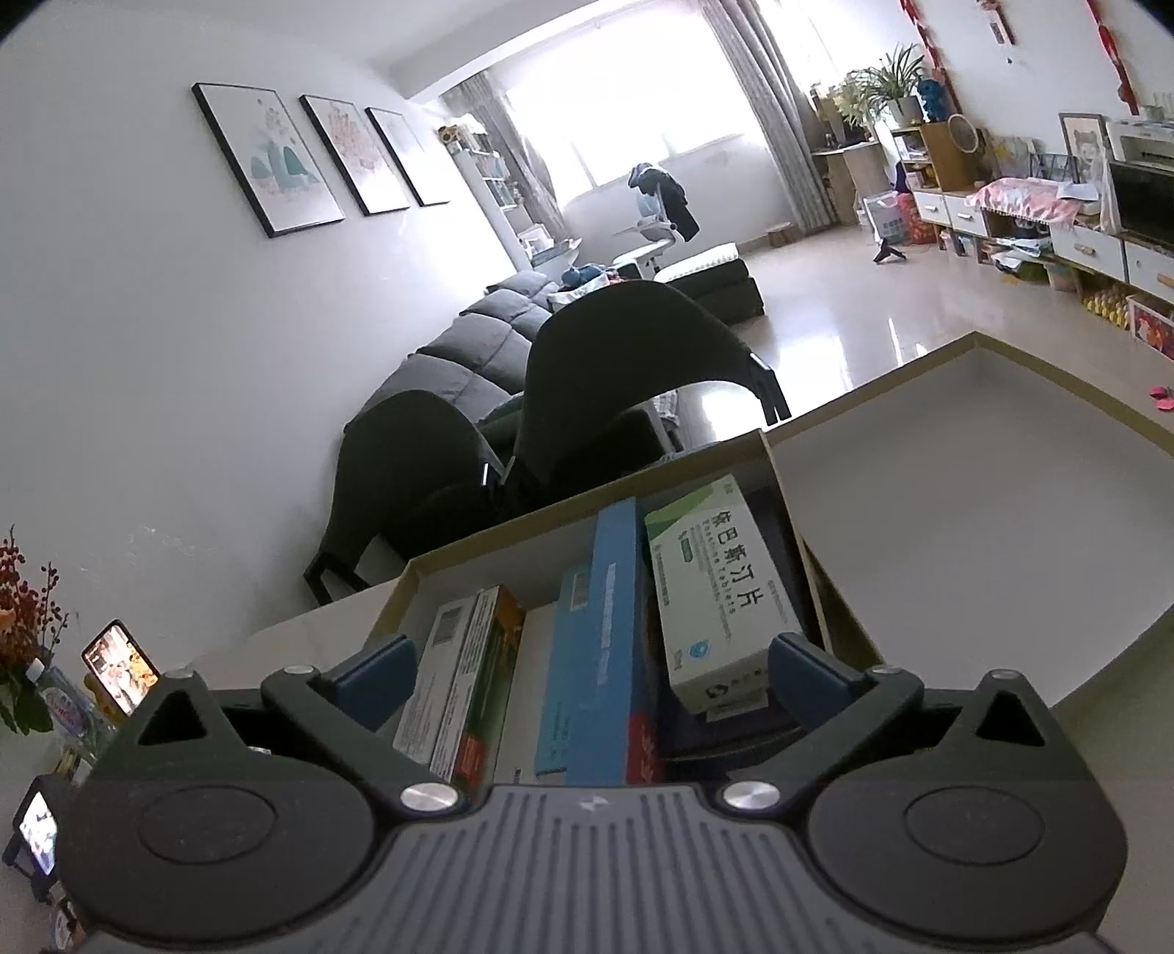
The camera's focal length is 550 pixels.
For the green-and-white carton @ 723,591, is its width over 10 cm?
No
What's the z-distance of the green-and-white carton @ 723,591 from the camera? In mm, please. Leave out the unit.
210
